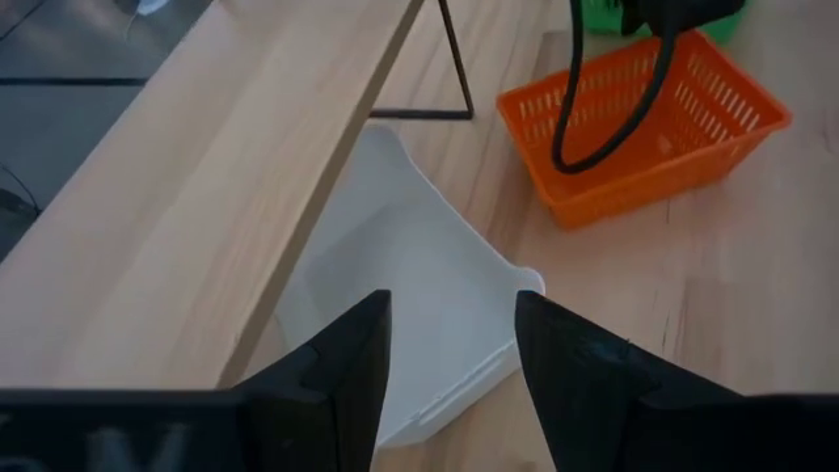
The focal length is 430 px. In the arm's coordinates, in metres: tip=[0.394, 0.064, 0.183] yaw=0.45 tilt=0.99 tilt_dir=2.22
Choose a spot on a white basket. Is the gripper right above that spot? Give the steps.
White basket: at (395, 241)
Spot straight below the gripper: (529, 442)
Error right in the image ~ -0.089 m
Error up in the image ~ 0.158 m
Image right, in the arm's axes = (cos(yaw), sin(yaw)) = (cos(0.45), sin(0.45)) = (0.900, 0.435)
Image up, in the arm's axes = (-sin(yaw), cos(yaw)) = (-0.435, 0.900)
Move = error right * image right + error up * image up = -0.089 * (0.900, 0.435) + 0.158 * (-0.435, 0.900) = (-0.149, 0.103) m
Goal = tip + move = (0.394, 0.064) + (-0.149, 0.103) = (0.245, 0.167) m
Length of the move = sqrt((-0.149)**2 + 0.103**2) = 0.181 m
Lined up (within 0.02 m)? 0.181 >= 0.02, so no
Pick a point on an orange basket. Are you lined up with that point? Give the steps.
Orange basket: at (715, 113)
Spot straight below the gripper: (529, 442)
Error right in the image ~ 0.162 m
Error up in the image ~ 0.200 m
Image right, in the arm's axes = (cos(yaw), sin(yaw)) = (cos(0.45), sin(0.45)) = (0.900, 0.435)
Image up, in the arm's axes = (-sin(yaw), cos(yaw)) = (-0.435, 0.900)
Move = error right * image right + error up * image up = 0.162 * (0.900, 0.435) + 0.200 * (-0.435, 0.900) = (0.059, 0.250) m
Goal = tip + move = (0.394, 0.064) + (0.059, 0.250) = (0.453, 0.314) m
Length of the move = sqrt(0.059**2 + 0.250**2) = 0.257 m
Lined up (within 0.02 m)? 0.257 >= 0.02, so no
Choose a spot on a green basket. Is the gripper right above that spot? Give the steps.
Green basket: at (604, 24)
Spot straight below the gripper: (529, 442)
Error right in the image ~ 0.125 m
Error up in the image ~ 0.355 m
Image right, in the arm's axes = (cos(yaw), sin(yaw)) = (cos(0.45), sin(0.45)) = (0.900, 0.435)
Image up, in the arm's axes = (-sin(yaw), cos(yaw)) = (-0.435, 0.900)
Move = error right * image right + error up * image up = 0.125 * (0.900, 0.435) + 0.355 * (-0.435, 0.900) = (-0.042, 0.374) m
Goal = tip + move = (0.394, 0.064) + (-0.042, 0.374) = (0.352, 0.438) m
Length of the move = sqrt((-0.042)**2 + 0.374**2) = 0.376 m
Lined up (within 0.02 m)? 0.376 >= 0.02, so no
